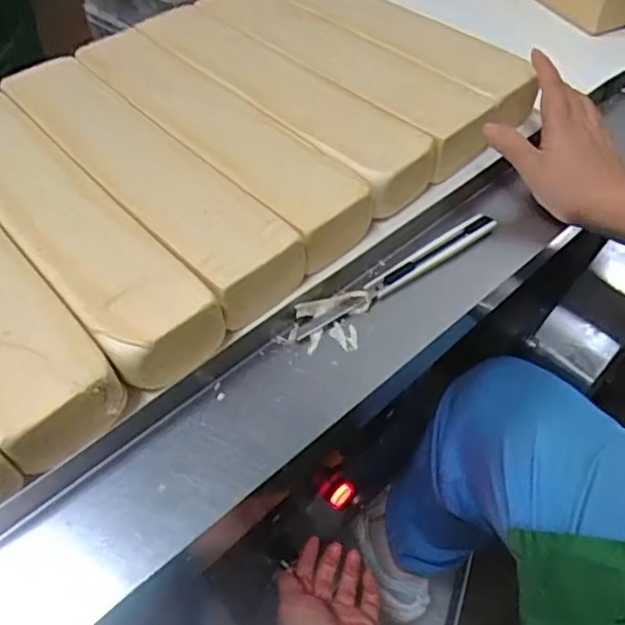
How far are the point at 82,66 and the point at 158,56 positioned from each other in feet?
0.240

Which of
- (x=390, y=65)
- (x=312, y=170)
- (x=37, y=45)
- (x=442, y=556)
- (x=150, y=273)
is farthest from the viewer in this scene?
(x=37, y=45)

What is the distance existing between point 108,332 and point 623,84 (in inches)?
22.04

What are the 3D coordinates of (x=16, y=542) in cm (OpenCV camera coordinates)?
(-17.3, 13.5, 35.0)

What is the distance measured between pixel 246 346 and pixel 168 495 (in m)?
0.116

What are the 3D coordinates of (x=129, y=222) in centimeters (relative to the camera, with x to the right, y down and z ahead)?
(-13.4, -6.6, 44.0)

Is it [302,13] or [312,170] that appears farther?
[302,13]

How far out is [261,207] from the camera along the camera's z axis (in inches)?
17.84

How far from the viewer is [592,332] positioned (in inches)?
24.06

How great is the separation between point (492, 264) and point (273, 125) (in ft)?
0.716

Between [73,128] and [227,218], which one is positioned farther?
[73,128]

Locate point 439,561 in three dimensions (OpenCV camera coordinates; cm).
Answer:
(17.1, 33.6, 80.6)

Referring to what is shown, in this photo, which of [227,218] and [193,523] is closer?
[193,523]

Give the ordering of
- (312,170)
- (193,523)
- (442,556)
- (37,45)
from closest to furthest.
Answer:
(193,523) → (312,170) → (442,556) → (37,45)

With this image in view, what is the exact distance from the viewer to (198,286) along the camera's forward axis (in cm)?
40.3

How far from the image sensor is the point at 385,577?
909mm

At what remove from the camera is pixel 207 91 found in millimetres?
551

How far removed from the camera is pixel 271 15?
627 millimetres

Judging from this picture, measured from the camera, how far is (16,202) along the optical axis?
1.503ft

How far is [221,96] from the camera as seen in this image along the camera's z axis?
1.797ft

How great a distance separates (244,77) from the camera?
0.560 m

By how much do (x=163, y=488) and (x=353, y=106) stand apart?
0.358 m

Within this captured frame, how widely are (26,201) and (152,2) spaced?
100.9 cm
